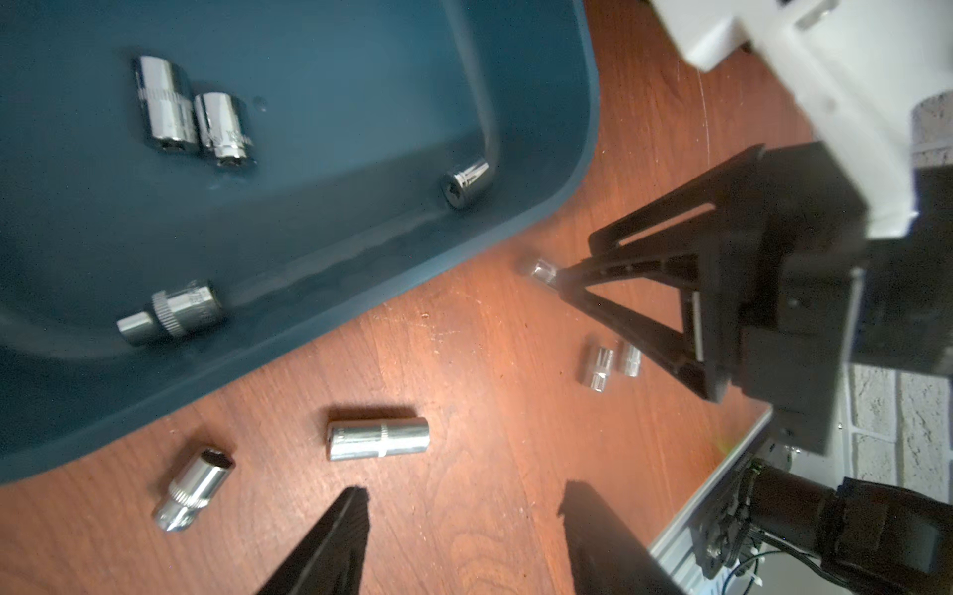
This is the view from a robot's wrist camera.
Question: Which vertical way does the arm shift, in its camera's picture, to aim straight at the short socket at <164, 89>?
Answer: Camera frame says up.

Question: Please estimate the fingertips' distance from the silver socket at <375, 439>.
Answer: Around 7.7 cm, I'd say.

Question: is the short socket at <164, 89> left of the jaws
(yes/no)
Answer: yes

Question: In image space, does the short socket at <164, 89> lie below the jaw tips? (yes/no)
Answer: No.

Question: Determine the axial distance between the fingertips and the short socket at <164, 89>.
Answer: Approximately 7.2 cm.

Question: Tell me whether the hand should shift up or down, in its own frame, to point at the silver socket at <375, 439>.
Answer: The gripper should go down.

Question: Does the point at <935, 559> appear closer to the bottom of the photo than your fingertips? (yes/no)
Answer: Yes.

